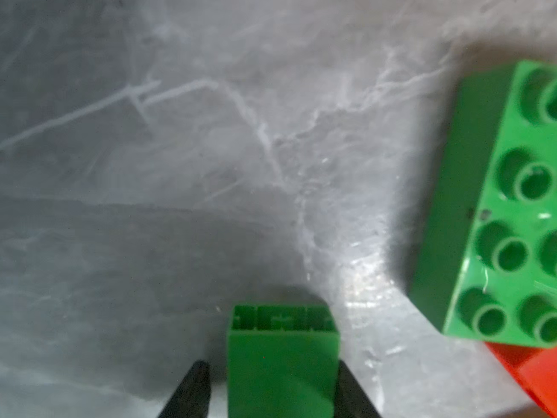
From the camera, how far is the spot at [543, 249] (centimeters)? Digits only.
7.2
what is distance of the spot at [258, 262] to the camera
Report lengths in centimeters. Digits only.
8.9
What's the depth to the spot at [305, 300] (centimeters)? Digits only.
9.2
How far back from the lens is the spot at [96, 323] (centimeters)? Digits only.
9.1
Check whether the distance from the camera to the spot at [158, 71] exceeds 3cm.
yes
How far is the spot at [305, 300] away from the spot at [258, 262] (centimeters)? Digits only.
1.9
